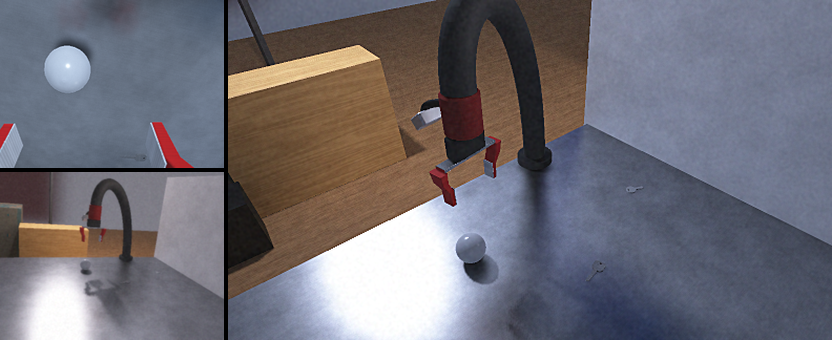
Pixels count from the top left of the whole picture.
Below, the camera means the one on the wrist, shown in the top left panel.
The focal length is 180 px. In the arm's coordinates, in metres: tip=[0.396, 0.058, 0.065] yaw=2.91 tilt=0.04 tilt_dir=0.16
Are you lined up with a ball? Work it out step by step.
Ball: at (67, 69)
Going straight down, the gripper lands at: (93, 54)
Offset right in the image ~ -0.026 m
Offset up in the image ~ 0.004 m
Image right, in the arm's axes = (cos(yaw), sin(yaw)) = (cos(2.91), sin(2.91)) = (-0.973, 0.230)
Image up, in the arm's axes = (-sin(yaw), cos(yaw)) = (-0.230, -0.973)
Move = offset right * image right + offset up * image up = -0.026 * (-0.973, 0.230) + 0.004 * (-0.230, -0.973) = (0.024, -0.010) m
New position = tip + move = (0.396, 0.058) + (0.024, -0.010) = (0.420, 0.048) m
Distance to move = sqrt(0.024**2 + (-0.010)**2) = 0.026 m
Lined up (within 0.02 m)? 0.026 >= 0.02, so no
